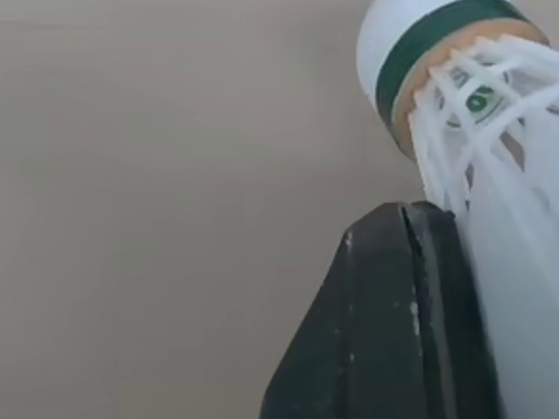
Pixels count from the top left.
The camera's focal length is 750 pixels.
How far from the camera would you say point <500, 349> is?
Its depth is about 6.4 cm.

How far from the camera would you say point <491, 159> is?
Its depth is about 8.4 cm.

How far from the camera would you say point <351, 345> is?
Its depth is about 6.6 cm.

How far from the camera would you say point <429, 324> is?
Its depth is about 6.4 cm.

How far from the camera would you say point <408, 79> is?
Its depth is about 10.6 cm.

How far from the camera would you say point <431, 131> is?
Its depth is about 9.8 cm.

